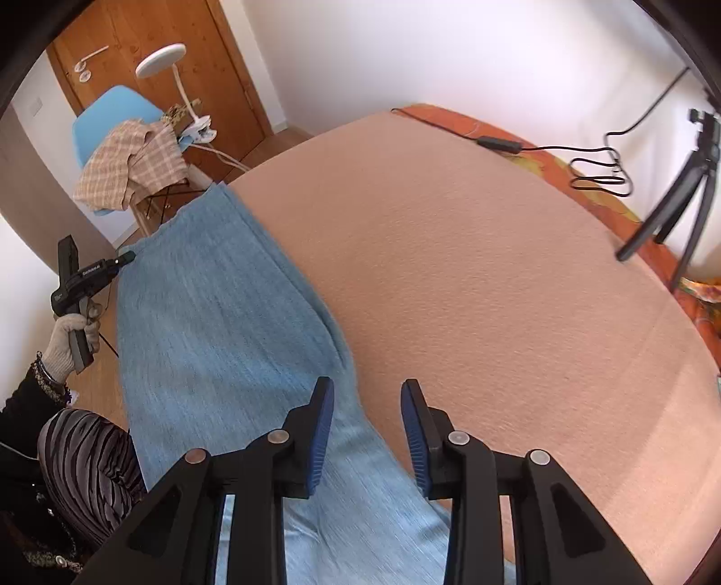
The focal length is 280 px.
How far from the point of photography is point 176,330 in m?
0.242

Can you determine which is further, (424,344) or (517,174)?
(517,174)

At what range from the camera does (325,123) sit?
0.934 meters

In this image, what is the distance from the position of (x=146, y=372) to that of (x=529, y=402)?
1.150ft

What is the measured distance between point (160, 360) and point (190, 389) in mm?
64

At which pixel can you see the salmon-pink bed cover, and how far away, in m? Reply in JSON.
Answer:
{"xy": [495, 293], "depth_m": 0.207}

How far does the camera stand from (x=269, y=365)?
0.666 ft

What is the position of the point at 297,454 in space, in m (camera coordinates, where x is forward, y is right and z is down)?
(0.070, -0.019, 0.041)

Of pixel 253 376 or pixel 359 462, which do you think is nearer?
pixel 359 462

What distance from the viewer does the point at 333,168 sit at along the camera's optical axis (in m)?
0.349

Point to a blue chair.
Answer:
(107, 131)

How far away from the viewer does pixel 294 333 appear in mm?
212

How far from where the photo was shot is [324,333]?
0.674 ft

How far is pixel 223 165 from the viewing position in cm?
118.8

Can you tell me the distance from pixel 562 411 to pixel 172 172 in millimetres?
841

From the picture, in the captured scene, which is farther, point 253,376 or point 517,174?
point 517,174

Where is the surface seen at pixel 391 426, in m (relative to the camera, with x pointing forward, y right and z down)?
(0.171, 0.018, 0.075)

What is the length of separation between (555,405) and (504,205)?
20.7 centimetres

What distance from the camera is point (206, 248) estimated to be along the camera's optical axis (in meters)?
0.298

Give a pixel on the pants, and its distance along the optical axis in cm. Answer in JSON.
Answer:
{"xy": [216, 324], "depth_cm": 23.4}
